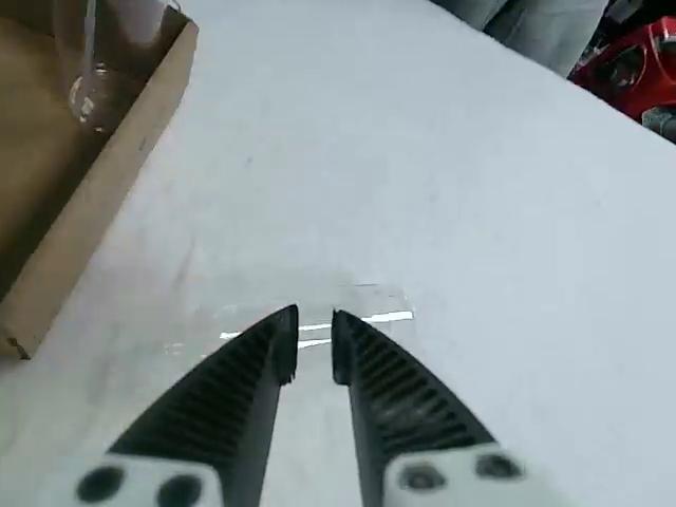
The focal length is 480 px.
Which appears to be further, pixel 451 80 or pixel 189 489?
pixel 451 80

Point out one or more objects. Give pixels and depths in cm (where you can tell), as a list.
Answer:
- faint clear bottle [349,301]
- box [105,180]: 19.3 cm

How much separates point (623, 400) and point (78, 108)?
0.340 meters

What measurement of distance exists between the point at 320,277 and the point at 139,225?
0.091 meters

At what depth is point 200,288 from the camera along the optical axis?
0.732ft

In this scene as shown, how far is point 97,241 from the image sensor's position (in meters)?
0.213

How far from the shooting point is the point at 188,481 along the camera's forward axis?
0.074 m

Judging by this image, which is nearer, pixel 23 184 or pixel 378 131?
pixel 23 184

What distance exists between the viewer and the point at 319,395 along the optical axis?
0.734 feet

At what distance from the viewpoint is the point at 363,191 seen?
0.930 ft

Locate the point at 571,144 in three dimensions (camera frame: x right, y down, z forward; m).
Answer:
(0.185, -0.079, 0.372)

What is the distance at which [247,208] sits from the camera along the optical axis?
0.830 ft

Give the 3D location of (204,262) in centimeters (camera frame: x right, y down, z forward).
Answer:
(-6.1, 0.7, 22.9)

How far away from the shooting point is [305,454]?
0.694 ft

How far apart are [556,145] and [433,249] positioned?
158mm

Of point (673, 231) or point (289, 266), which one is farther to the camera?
point (673, 231)

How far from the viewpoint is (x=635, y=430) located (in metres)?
0.278

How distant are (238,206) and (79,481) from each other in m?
0.188
